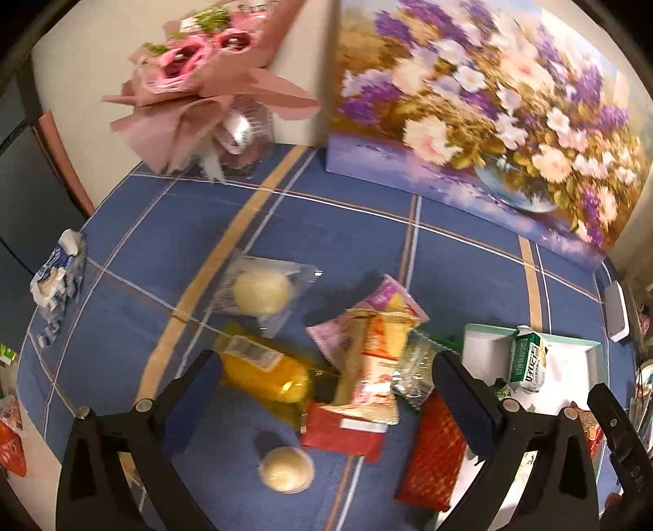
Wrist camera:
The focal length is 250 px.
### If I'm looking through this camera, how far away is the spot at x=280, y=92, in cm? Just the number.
23

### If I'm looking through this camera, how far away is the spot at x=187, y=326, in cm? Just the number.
25

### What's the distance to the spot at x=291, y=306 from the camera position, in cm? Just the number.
24

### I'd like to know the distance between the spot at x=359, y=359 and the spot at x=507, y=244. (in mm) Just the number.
323

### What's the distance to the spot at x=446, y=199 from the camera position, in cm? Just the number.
35

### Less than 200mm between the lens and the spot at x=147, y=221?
No

